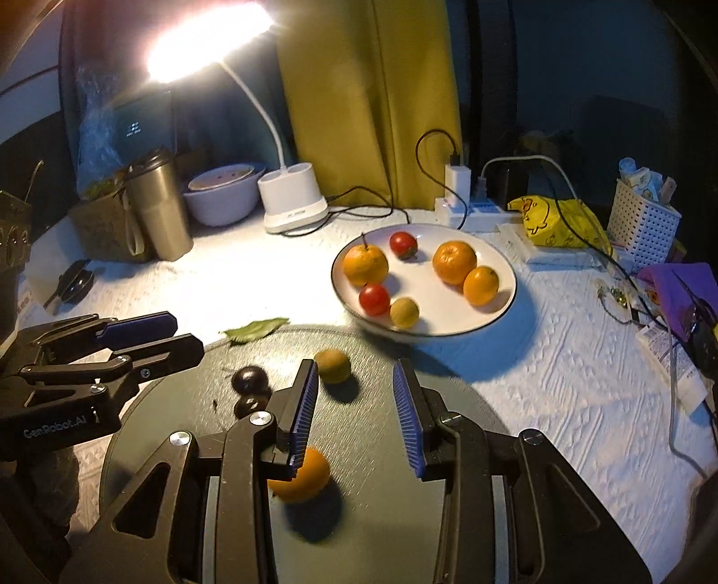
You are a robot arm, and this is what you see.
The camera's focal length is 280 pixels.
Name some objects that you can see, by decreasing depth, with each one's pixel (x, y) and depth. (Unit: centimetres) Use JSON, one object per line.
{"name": "white bowl", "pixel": [224, 196], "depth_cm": 36.9}
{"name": "red cherry tomato", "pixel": [404, 245], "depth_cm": 29.3}
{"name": "yellow plastic package", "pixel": [543, 224], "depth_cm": 27.2}
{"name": "orange fruit", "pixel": [364, 264], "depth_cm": 25.1}
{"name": "orange fruit", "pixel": [453, 261], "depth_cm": 24.5}
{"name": "green leaf", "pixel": [255, 330], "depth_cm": 24.1}
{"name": "white plate", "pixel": [444, 311], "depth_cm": 23.9}
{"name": "red cherry tomato", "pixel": [374, 299], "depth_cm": 23.0}
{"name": "orange fruit", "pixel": [481, 285], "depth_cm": 22.1}
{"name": "green round fruit", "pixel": [404, 312], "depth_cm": 21.7}
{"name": "green round fruit", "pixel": [334, 366], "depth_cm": 18.2}
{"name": "dark purple fruit", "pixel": [252, 380], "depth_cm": 17.4}
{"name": "dark purple fruit", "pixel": [247, 404], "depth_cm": 15.8}
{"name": "orange fruit", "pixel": [314, 474], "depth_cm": 12.2}
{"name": "round green placemat", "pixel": [376, 523], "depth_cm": 11.6}

